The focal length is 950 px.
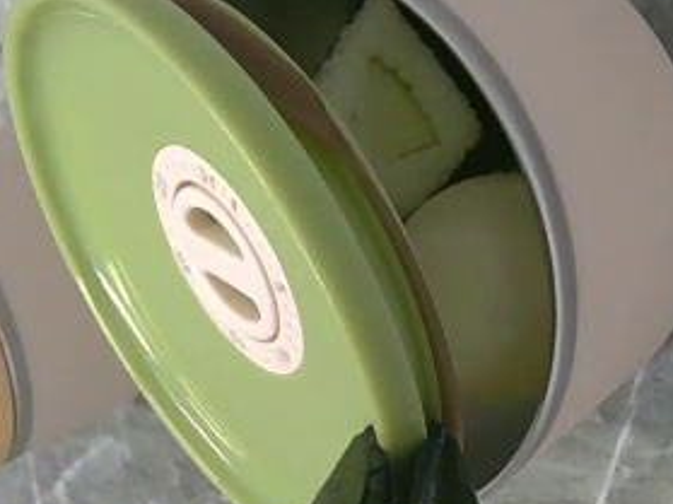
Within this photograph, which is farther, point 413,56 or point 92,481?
point 92,481

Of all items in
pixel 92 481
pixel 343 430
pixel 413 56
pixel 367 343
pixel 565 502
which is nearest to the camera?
pixel 367 343

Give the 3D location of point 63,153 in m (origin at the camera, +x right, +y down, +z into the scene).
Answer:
(-0.053, -0.019, 0.194)

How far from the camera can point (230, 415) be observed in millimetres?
200

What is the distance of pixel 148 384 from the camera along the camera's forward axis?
216 millimetres

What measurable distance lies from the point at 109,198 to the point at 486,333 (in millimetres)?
78

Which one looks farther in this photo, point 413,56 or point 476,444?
point 413,56

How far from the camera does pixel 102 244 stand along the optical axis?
20.8 cm

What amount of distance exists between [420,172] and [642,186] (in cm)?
5.6

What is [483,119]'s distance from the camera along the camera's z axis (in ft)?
0.65

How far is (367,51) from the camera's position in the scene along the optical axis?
208 mm

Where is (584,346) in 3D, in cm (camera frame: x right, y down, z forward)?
(4.1, 1.5, 15.1)

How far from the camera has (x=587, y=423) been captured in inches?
9.19

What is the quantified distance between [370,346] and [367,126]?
0.09m

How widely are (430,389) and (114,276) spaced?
0.10 metres

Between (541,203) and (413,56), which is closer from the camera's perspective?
(541,203)

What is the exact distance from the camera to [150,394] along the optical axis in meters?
0.22

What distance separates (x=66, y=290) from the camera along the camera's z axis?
31.8 centimetres

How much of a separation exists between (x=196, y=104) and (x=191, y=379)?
0.286 ft

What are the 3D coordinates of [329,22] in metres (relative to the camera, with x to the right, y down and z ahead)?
(-0.001, -0.048, 0.209)

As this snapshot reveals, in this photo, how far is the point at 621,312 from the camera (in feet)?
0.53

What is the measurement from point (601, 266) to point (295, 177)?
0.06 meters

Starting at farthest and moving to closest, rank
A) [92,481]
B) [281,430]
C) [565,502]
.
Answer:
1. [92,481]
2. [565,502]
3. [281,430]
